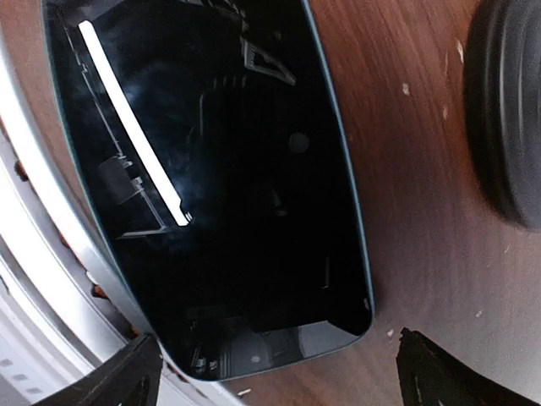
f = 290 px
How far would I have to move to get from pixel x=127, y=372 to pixel x=161, y=229 in a straight line?
[a] 10.3 cm
[b] 22.3 cm
[c] 48.0 cm
[d] 4.8 cm
d
What is the depth value of pixel x=367, y=150?
[a] 30.2 cm
[b] 15.9 cm
[c] 8.4 cm
[d] 57.2 cm
c
Quick one: depth of pixel x=150, y=160?
[a] 5.1 cm
[b] 17.6 cm
[c] 7.7 cm
[d] 11.6 cm
c
Answer this for the image: pixel x=177, y=326 closer to the camera than pixel x=127, y=372?
[a] No
[b] Yes
a
Are the camera and pixel x=363, y=76 separated by more than 4 cm?
[a] Yes
[b] No
a
How far away from the viewer does pixel x=161, y=229 sit?
[a] 5.8 cm
[b] 8.3 cm
b
